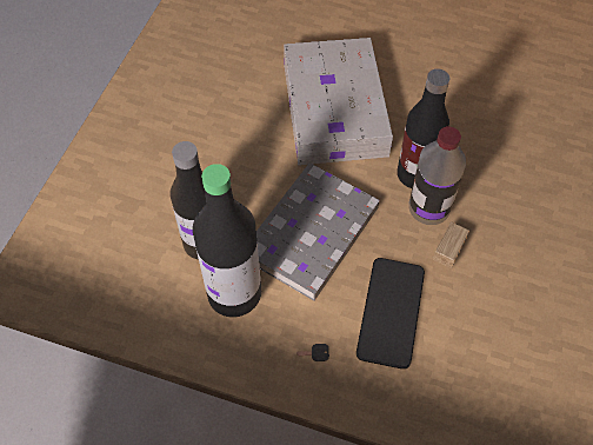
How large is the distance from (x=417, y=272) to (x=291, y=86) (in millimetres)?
356

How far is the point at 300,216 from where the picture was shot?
1134 mm

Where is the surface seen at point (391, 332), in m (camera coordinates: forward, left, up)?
(1.062, -0.130, -0.151)

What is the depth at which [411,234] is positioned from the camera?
1.146 m

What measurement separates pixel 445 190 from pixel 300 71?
32.5cm

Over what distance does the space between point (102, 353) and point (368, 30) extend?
70.8cm

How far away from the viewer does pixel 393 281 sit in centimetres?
109.9

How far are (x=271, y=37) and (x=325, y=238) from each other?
424 mm

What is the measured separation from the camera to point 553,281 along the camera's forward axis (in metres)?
1.107

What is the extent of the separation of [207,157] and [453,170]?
0.397 meters

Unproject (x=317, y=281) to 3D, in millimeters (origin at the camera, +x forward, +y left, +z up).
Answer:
(1082, -29, -83)

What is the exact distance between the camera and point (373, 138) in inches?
45.88

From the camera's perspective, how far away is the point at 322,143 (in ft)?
3.810

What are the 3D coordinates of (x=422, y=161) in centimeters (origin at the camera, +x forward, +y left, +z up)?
(105.1, -17.4, 8.3)

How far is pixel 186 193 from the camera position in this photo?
3.240 feet

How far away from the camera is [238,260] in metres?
0.942

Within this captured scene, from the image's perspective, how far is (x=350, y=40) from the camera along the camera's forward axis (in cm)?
126.2
